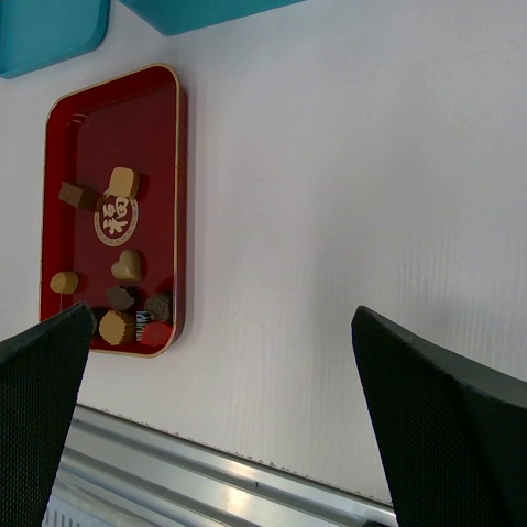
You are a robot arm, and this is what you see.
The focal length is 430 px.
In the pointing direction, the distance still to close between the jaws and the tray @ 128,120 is 26.8 cm.
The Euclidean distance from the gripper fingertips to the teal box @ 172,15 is 29.0 cm.
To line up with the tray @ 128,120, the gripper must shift left.
